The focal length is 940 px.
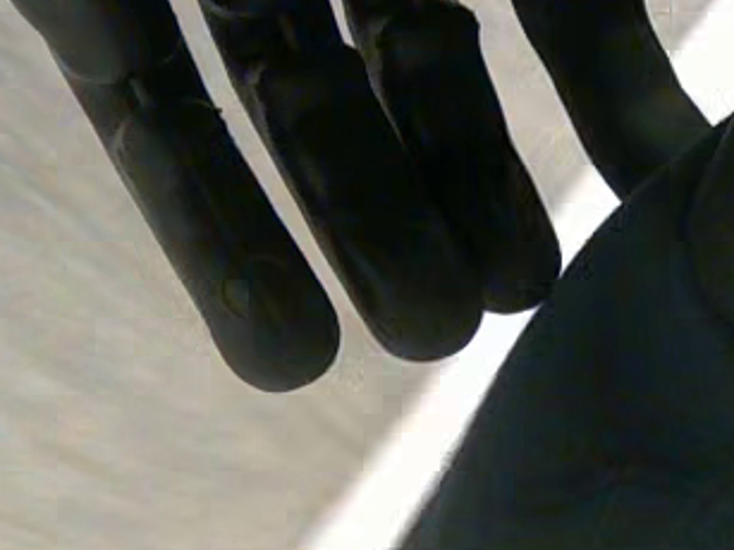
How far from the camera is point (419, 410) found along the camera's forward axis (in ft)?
1.909

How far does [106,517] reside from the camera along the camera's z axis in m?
0.534

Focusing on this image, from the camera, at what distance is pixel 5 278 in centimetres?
54.0

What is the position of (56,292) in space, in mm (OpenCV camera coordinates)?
(-167, 11, 546)

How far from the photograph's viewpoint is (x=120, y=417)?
0.546 metres

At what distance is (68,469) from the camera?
1.747ft

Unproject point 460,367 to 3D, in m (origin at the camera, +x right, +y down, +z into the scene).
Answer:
(0.058, 0.057, 0.582)

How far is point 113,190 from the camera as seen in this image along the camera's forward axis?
0.566 metres

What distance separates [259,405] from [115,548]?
112mm

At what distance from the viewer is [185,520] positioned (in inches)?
21.55

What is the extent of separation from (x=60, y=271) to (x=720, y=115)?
0.378m

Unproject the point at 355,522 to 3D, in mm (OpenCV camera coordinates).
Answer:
(-7, 140, 527)

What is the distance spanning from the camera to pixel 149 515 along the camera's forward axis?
1.775 feet

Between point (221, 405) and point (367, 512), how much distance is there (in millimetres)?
110

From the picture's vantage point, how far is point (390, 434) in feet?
1.949
